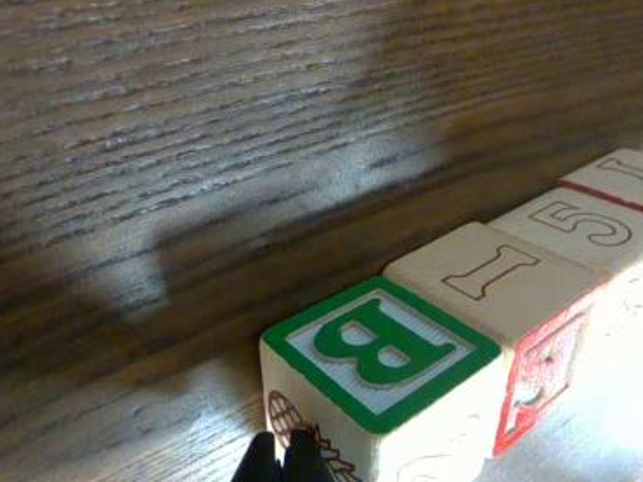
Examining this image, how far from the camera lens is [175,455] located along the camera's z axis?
96 millimetres

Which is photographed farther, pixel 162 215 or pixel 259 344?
pixel 259 344

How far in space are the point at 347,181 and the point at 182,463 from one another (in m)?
0.06

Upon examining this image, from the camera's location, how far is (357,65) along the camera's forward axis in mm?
89

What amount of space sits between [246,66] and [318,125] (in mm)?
16

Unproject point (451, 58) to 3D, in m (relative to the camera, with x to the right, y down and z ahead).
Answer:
(0.023, -0.032, 0.102)

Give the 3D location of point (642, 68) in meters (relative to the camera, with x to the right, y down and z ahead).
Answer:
(0.082, -0.044, 0.150)

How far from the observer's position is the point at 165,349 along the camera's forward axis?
8.6 centimetres

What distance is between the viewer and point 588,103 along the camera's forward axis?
13.9cm

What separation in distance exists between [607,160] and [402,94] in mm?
81

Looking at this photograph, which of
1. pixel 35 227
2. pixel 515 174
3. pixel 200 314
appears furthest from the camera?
pixel 515 174

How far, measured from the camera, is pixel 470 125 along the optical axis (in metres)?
0.11

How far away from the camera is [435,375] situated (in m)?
0.09

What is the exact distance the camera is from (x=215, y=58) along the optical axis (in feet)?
0.24

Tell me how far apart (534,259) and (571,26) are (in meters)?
0.05

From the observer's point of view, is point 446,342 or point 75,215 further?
point 446,342

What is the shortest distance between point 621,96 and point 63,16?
0.14 meters

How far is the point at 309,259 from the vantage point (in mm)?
99

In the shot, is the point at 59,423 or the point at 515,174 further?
the point at 515,174

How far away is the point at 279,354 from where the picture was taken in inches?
3.61

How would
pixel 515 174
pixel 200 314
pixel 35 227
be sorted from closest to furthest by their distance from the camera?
pixel 35 227 < pixel 200 314 < pixel 515 174

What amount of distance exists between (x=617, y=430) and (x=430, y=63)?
0.908 ft

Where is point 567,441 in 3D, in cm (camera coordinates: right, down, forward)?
(10.8, 8.8, 25.0)
